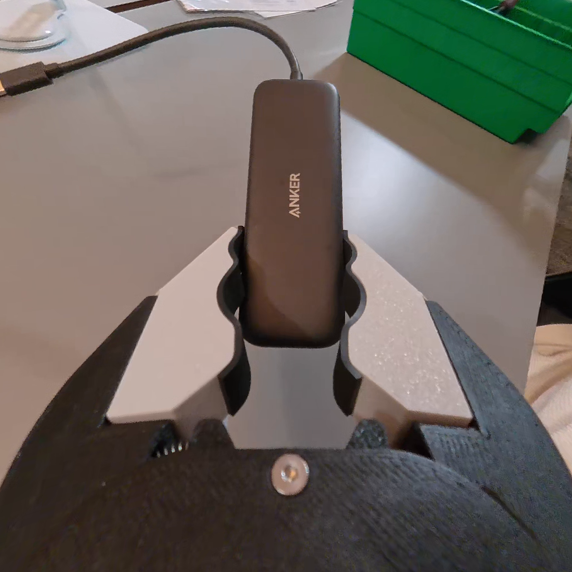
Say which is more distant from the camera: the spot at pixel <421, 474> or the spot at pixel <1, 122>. The spot at pixel <1, 122>
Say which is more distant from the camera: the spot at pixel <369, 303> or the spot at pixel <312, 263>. The spot at pixel <312, 263>
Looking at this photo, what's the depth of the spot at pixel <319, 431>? 17.7 cm
